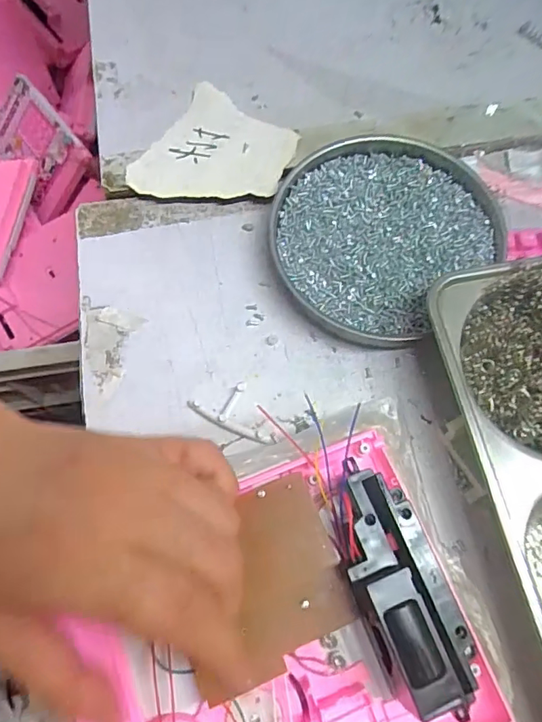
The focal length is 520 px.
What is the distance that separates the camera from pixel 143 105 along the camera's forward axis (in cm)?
36.7

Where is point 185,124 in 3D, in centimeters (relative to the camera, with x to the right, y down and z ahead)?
(-5.8, -16.1, 35.4)

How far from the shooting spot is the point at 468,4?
0.40 meters

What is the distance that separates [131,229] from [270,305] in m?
0.10

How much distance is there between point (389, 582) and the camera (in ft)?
0.72

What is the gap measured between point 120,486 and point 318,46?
341 mm

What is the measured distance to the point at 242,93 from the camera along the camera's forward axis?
14.19 inches

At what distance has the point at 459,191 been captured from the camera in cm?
32.8

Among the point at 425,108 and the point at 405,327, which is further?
the point at 425,108

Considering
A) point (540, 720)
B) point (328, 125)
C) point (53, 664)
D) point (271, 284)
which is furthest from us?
point (328, 125)

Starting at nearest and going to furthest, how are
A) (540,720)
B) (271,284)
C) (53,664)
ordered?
(53,664), (540,720), (271,284)

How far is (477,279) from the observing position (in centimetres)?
27.9

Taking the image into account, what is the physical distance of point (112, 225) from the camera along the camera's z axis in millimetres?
336

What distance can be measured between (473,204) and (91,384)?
0.835ft

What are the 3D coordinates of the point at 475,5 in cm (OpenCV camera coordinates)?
(15.5, -26.9, 39.4)

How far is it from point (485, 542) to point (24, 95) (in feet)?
2.45

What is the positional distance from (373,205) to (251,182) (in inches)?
3.14

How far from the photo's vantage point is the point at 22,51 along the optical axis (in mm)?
721

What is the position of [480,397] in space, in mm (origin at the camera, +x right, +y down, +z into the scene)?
(107, 19, 266)

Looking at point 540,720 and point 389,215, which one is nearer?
point 540,720

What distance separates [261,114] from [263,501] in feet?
0.87

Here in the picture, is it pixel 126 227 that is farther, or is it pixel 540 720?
pixel 126 227

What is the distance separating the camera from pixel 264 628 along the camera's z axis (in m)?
0.23
